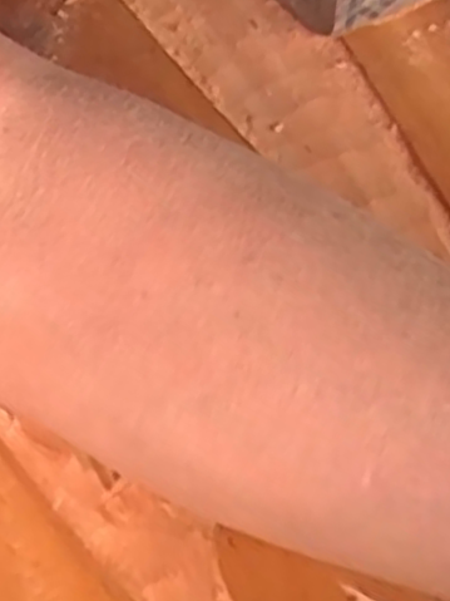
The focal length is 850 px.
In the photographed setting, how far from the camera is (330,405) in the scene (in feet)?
0.635

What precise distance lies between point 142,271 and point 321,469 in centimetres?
6.1

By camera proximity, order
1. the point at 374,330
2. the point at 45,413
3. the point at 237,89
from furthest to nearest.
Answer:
1. the point at 237,89
2. the point at 45,413
3. the point at 374,330

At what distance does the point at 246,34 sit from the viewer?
0.337 m

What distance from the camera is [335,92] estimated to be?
1.054 feet

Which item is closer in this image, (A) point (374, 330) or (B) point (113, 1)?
(A) point (374, 330)

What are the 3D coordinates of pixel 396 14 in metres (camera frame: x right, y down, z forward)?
(0.071, -0.118, 0.338)

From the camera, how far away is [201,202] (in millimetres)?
202

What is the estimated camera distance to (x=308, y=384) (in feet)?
0.635

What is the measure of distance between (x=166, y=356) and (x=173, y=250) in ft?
0.081

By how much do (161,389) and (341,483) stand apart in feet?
0.152

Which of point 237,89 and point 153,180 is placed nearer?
point 153,180

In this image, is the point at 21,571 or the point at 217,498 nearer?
the point at 217,498

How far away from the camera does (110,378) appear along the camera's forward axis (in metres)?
0.206

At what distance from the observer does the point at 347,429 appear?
0.194 metres

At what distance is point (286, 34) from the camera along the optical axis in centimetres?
33.6

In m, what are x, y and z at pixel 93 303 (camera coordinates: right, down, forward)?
(-0.031, 0.000, 0.205)

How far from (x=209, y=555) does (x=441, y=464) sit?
0.075 meters

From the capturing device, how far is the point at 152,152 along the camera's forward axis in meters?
0.206

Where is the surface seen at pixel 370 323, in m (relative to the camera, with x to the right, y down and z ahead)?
(0.033, 0.005, 0.194)

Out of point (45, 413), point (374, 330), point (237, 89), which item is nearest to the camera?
point (374, 330)

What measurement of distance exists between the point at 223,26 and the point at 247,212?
0.165m
